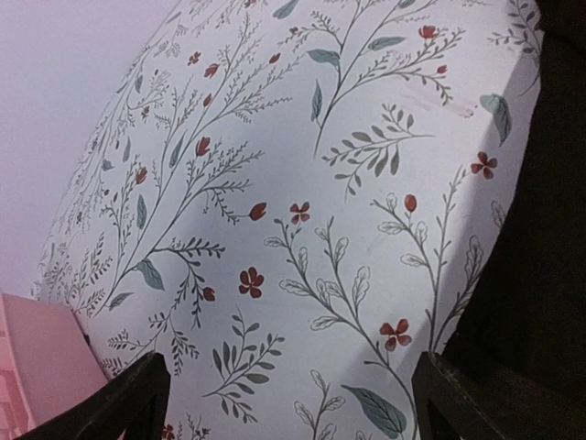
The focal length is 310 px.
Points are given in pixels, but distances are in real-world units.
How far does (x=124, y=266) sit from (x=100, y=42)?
0.274 meters

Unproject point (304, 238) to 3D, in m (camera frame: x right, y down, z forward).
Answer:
(0.007, 0.011, 0.154)

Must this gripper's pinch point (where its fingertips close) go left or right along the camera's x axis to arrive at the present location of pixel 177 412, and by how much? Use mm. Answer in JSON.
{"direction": "left", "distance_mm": 74}

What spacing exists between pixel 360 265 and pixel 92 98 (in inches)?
14.75

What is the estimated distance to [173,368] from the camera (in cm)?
17.6

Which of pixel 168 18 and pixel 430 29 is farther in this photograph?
pixel 168 18

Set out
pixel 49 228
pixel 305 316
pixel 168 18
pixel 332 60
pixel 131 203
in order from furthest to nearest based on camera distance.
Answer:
pixel 49 228 > pixel 168 18 > pixel 131 203 > pixel 332 60 > pixel 305 316

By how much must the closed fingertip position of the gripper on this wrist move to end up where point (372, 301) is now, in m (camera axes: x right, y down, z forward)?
(0.035, -0.014, 0.037)

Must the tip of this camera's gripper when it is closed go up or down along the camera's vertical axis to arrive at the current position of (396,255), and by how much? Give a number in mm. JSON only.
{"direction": "up", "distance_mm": 35}

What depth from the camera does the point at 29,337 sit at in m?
0.176

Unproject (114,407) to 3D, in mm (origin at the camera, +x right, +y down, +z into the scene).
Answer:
(-44, 48, 60)

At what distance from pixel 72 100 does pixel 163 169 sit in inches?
8.31

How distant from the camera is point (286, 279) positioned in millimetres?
154

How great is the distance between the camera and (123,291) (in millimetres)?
221

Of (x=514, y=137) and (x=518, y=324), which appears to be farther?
(x=514, y=137)

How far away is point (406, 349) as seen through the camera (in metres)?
0.117

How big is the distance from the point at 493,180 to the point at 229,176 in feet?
0.482

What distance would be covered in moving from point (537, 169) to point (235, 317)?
16.4 cm

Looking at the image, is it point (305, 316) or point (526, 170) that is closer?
point (526, 170)

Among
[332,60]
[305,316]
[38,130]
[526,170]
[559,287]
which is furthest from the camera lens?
[38,130]

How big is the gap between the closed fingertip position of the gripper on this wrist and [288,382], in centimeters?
5.4

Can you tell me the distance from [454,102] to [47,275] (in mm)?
467

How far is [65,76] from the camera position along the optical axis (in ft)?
0.919

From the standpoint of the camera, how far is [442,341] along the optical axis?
0.364ft

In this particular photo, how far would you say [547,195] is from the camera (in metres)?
0.093

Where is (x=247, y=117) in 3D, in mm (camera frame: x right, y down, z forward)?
(-28, -64, 196)

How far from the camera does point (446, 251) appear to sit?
0.120 meters
